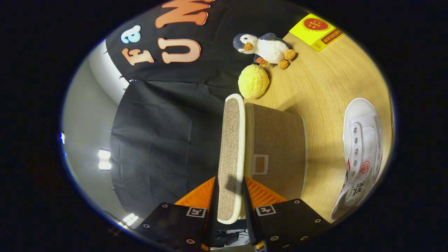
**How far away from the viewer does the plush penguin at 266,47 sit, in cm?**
29.4 cm

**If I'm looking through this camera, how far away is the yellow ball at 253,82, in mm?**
442 mm

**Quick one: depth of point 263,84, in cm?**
44.4 cm

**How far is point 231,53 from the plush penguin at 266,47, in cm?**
42.6 cm

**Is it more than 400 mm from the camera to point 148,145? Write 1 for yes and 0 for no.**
1

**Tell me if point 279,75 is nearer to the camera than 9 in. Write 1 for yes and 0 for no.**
0

